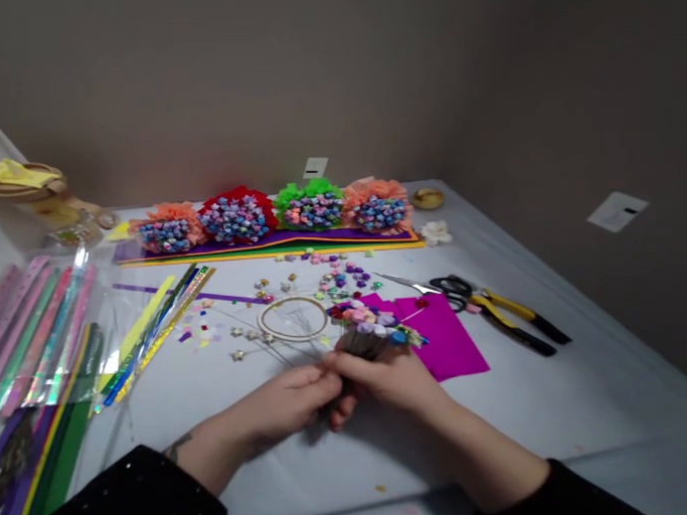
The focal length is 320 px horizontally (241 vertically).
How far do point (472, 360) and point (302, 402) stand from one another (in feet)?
0.788

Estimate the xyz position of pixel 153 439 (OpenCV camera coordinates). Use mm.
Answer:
(-193, 247, 312)

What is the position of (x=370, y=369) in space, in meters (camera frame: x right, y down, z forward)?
(0.020, 0.129, 0.301)

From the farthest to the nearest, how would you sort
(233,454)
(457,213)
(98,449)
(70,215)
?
(457,213) > (70,215) > (98,449) > (233,454)

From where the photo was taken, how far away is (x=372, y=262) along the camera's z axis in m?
0.529

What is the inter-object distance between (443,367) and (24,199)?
1.966 ft

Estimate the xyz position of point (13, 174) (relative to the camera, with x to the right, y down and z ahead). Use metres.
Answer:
(-0.429, -0.142, 0.325)

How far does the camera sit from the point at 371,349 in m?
0.320

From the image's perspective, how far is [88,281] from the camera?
15.67 inches

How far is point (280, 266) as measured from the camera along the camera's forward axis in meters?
0.492

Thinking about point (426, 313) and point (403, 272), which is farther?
point (403, 272)

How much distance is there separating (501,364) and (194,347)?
1.217 ft

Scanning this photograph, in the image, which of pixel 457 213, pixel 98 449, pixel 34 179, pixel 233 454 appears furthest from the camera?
pixel 457 213

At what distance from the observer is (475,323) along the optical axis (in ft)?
1.545

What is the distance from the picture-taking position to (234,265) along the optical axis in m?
0.483

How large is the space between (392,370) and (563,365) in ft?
0.832

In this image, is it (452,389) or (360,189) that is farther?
(360,189)

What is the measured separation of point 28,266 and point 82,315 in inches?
6.62

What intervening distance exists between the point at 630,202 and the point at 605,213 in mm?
27

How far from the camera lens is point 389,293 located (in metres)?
0.487

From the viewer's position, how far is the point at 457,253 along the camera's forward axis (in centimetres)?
57.7

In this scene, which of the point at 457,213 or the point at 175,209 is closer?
the point at 175,209

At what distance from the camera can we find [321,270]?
0.497 metres
